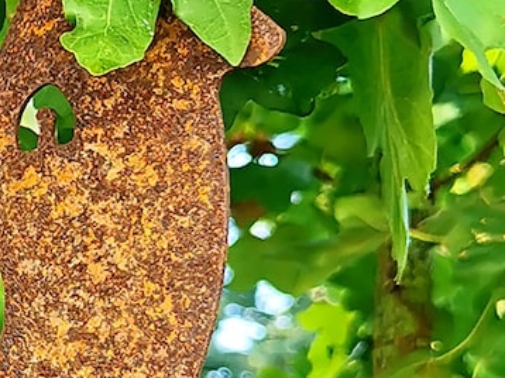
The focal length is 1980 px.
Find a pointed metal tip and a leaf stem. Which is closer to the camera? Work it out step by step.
Pointed metal tip: at (263, 40), depth ≈ 74.4 cm
Leaf stem: at (469, 336), depth ≈ 97.0 cm
Compare the depths: 74.4 < 97.0
Closer to the camera: pointed metal tip
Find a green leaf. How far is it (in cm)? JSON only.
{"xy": [392, 107], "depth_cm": 83.4}
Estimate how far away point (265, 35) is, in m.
0.74
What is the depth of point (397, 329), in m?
1.02
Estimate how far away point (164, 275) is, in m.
0.75
